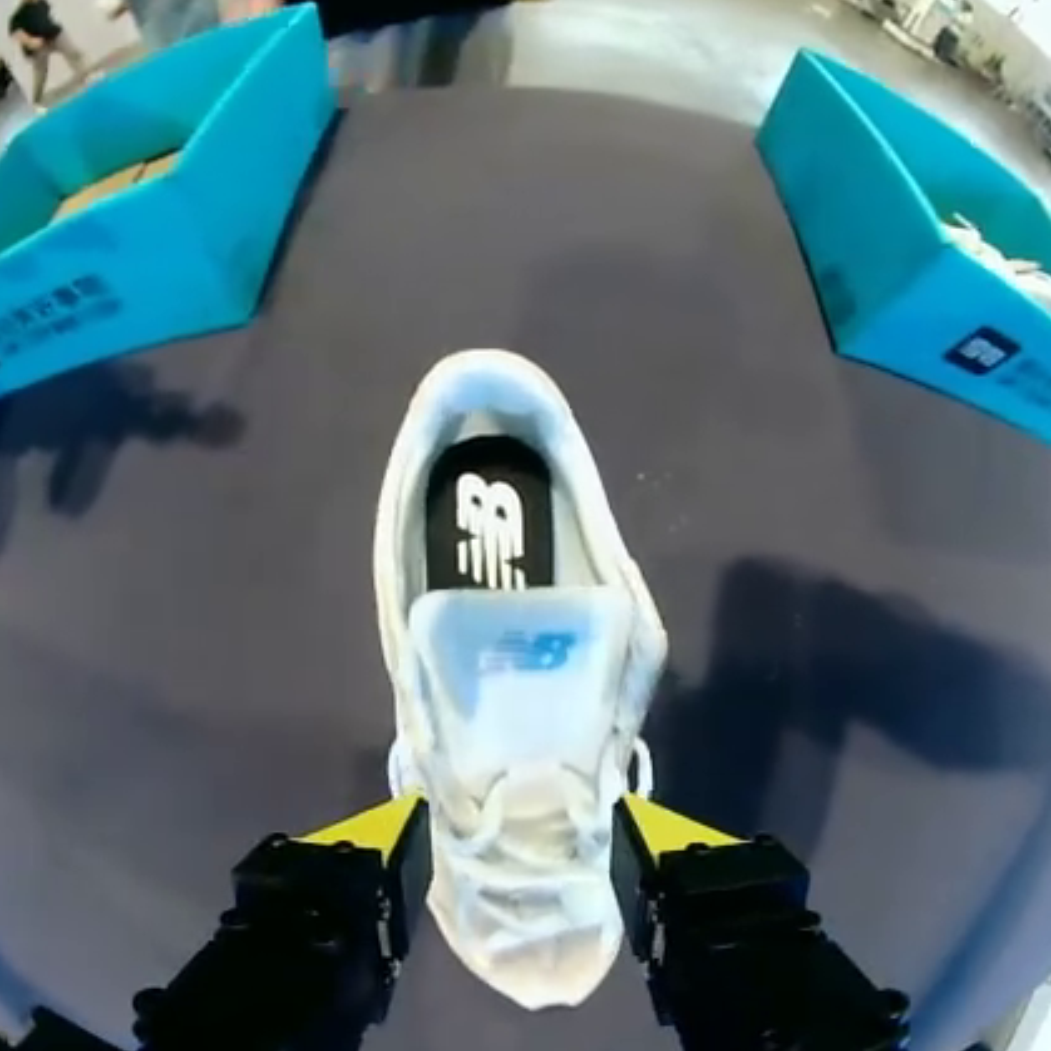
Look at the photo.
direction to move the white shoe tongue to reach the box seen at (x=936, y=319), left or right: right
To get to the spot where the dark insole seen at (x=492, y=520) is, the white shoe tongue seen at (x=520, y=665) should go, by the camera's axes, 13 mm to the left, 55 mm up and 81 mm forward.
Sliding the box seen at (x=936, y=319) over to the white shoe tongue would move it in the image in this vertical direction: down.
